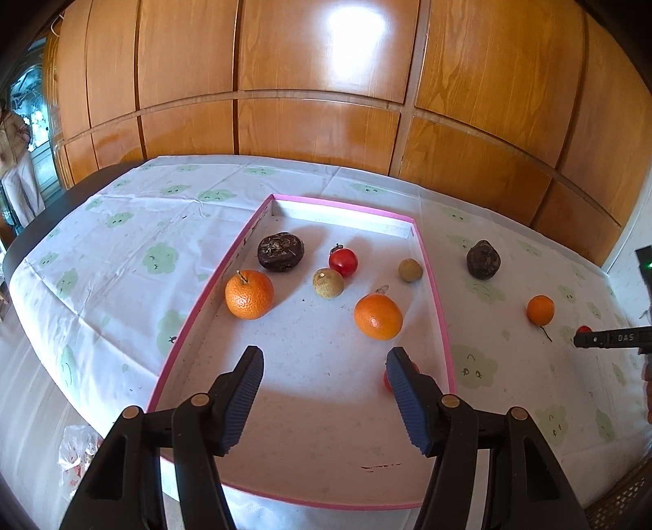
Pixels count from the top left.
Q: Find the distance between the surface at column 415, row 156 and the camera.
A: around 459 millimeters
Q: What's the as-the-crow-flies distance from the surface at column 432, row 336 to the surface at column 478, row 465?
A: around 120 millimeters
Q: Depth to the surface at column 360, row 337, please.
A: around 201 millimeters
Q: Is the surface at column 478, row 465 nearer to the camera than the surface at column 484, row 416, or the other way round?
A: the surface at column 484, row 416
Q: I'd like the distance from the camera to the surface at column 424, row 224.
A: around 360 millimeters
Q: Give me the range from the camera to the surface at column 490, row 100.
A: around 315 millimeters
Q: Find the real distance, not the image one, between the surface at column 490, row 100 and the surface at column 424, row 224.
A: around 331 millimeters
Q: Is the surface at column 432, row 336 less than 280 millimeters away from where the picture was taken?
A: yes
